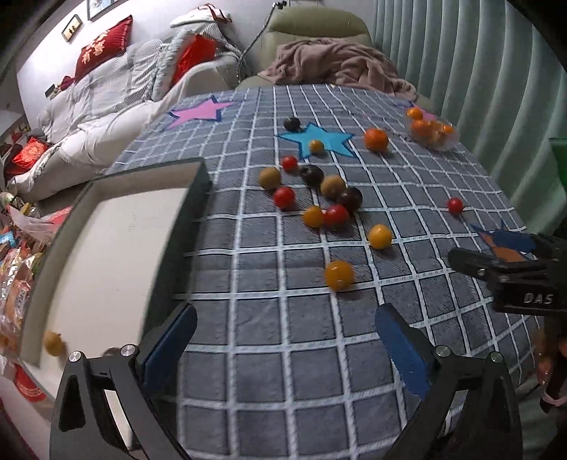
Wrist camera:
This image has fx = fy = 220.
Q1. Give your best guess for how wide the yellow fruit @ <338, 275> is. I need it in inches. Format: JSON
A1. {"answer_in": 0.9}

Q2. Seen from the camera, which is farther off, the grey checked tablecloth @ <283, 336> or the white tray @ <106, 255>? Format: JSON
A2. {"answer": "white tray"}

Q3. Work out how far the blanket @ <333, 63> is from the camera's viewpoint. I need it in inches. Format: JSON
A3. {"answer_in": 29.0}

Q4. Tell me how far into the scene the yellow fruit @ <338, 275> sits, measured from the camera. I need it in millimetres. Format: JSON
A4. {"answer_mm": 158}

